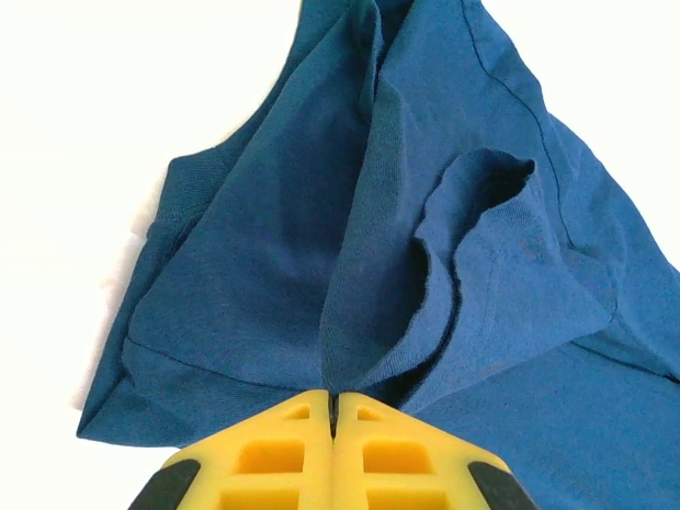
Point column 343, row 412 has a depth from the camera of 80 millimetres.
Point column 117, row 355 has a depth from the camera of 154 millimetres.
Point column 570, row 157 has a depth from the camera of 279 millimetres.
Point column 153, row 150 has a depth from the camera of 170 millimetres.
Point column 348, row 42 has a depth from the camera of 203 millimetres.
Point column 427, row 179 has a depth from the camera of 212 millimetres.
